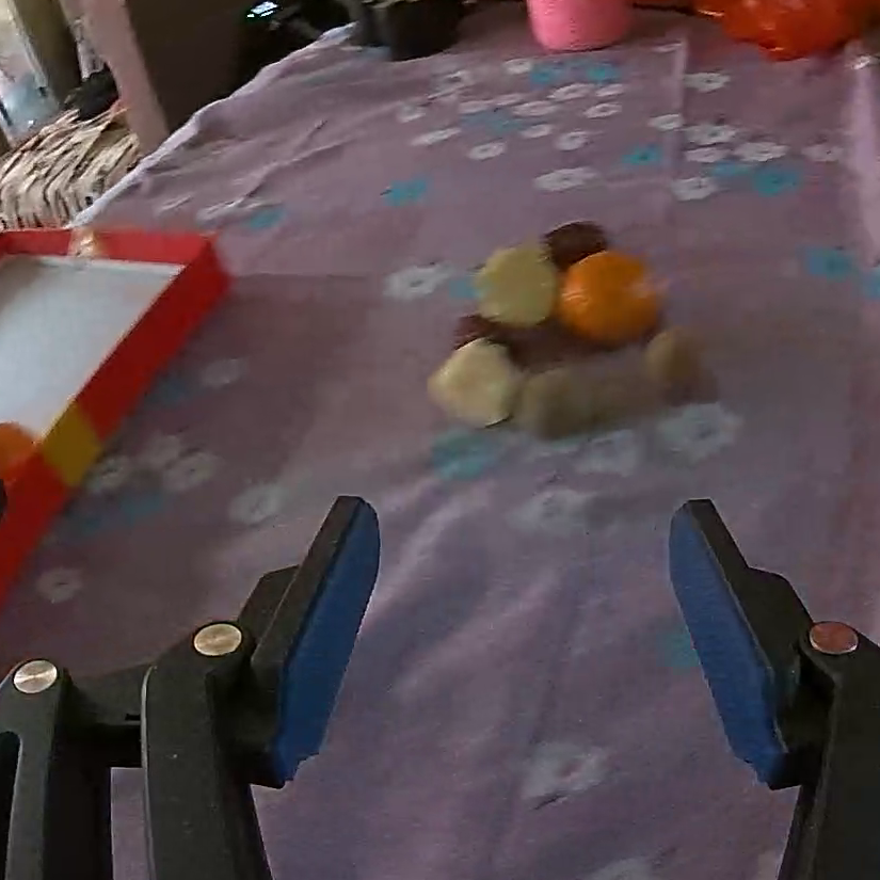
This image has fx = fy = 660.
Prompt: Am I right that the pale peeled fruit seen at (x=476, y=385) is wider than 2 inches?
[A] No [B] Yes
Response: [A] No

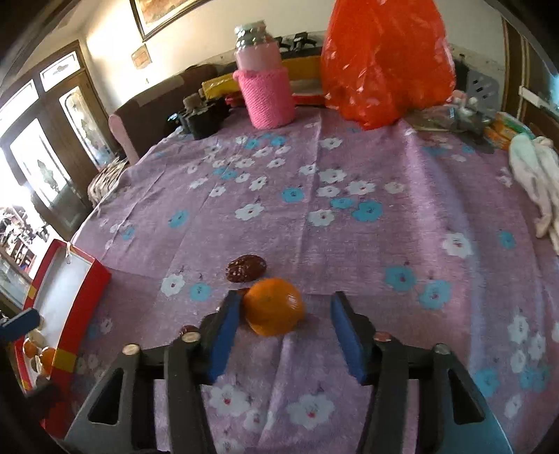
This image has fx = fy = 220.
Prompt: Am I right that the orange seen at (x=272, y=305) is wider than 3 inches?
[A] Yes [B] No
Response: [B] No

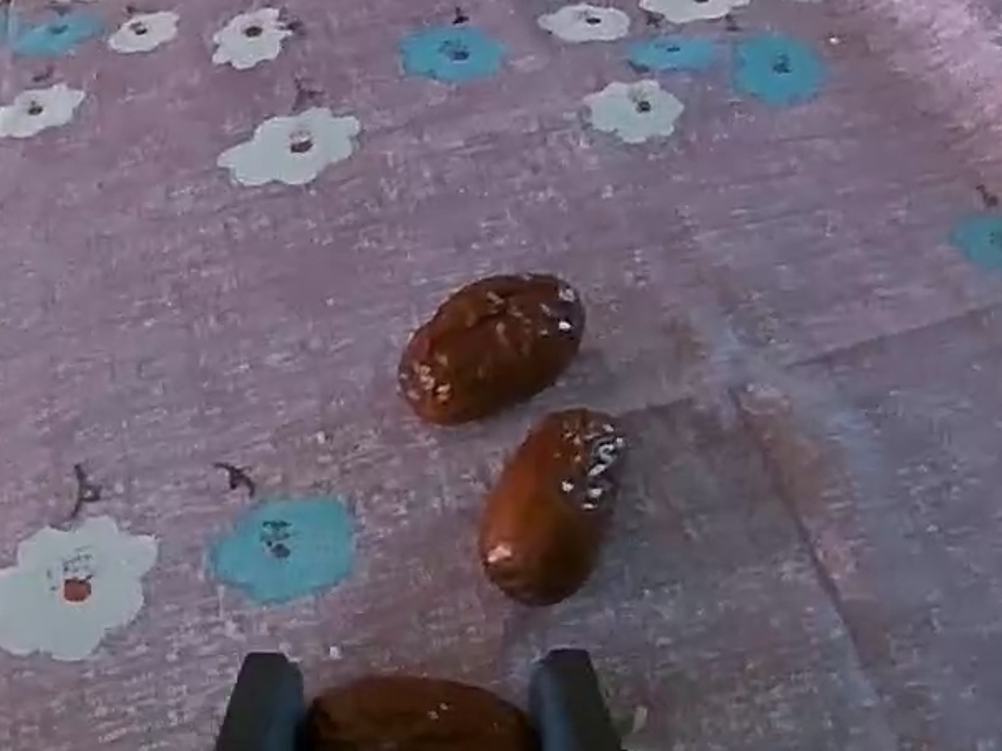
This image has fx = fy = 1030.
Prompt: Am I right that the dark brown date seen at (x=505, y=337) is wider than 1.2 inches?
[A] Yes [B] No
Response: [B] No

